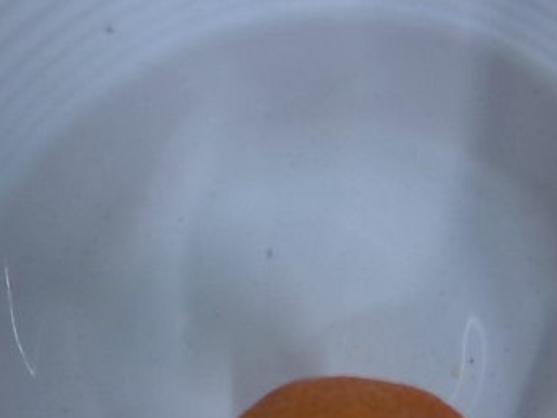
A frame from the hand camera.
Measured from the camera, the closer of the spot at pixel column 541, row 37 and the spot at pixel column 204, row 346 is the spot at pixel column 541, row 37.
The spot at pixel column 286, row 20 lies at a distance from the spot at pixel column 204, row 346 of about 77 millimeters.
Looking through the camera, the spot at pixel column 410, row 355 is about 185 millimeters away.
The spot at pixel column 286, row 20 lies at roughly 148 millimeters from the camera.
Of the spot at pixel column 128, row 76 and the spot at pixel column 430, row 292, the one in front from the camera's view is the spot at pixel column 128, row 76.
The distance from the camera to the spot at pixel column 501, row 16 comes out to 151 millimeters.
